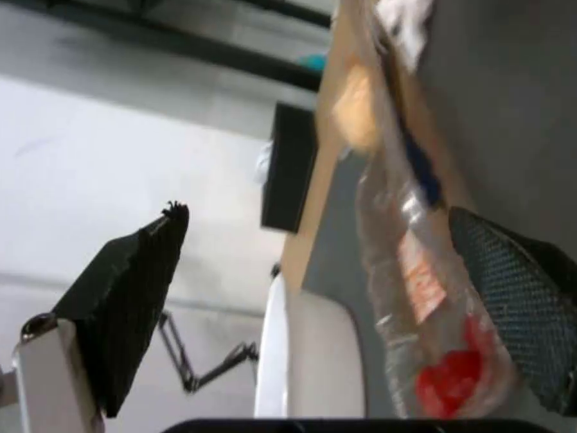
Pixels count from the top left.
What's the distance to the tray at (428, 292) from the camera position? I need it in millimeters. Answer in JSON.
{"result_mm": 227}
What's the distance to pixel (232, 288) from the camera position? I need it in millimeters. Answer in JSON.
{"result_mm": 1062}
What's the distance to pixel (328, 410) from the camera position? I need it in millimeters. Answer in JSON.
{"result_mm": 297}
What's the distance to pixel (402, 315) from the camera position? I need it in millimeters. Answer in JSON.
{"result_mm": 239}
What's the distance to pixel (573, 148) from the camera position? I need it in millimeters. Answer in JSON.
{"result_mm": 150}
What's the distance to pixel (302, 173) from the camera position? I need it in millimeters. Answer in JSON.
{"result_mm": 712}
